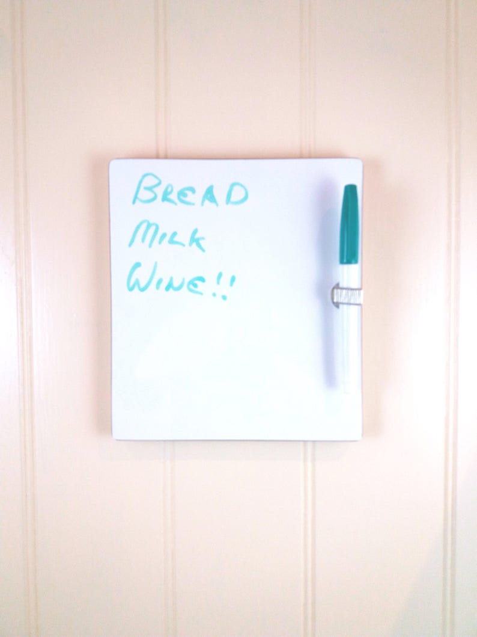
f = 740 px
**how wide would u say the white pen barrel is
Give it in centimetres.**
~1.3 cm

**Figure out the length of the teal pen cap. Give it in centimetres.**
~5.2 cm

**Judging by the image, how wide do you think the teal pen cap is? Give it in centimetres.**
~1.2 cm

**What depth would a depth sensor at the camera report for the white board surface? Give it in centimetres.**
~49.4 cm

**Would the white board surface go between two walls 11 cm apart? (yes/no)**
no

